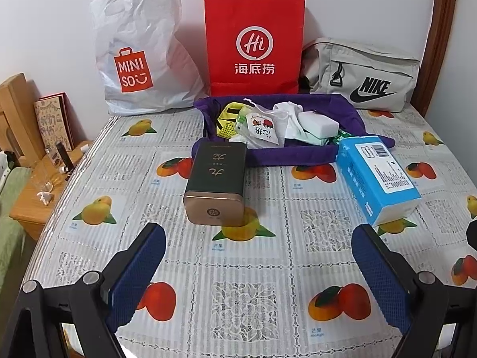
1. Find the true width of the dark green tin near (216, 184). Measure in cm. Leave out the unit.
8
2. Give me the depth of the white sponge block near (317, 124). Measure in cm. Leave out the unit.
47
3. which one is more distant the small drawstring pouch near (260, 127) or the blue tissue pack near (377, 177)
small drawstring pouch
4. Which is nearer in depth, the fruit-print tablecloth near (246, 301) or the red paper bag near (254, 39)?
fruit-print tablecloth
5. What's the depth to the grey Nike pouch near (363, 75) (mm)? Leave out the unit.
573
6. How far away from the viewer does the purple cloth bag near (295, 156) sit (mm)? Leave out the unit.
437
